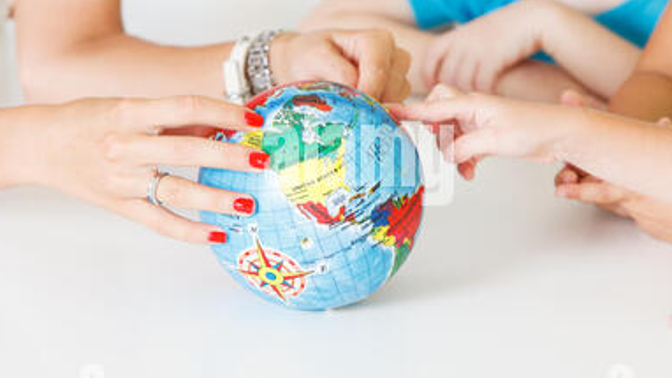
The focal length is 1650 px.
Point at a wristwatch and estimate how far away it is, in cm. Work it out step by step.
Position in the image: (248, 67)
Edge pixels: (233, 102), (266, 32)
Span in the image = √((266 − 233)² + (102 − 32)²) = 77 px
Real span ≈ 6.5 cm
Depth = focal length × real span / span in the image = 1650 × 6.5 / 77 = 139.3 cm
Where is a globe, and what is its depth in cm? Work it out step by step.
Position in the image: (321, 199)
Edge pixels: (292, 308), (350, 88)
Span in the image = √((350 − 292)² + (308 − 88)²) = 228 px
Real span ≈ 15.1 cm
Depth = focal length × real span / span in the image = 1650 × 15.1 / 228 = 109.3 cm
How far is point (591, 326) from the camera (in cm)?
113.8
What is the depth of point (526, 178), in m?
1.370
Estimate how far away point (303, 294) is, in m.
1.114
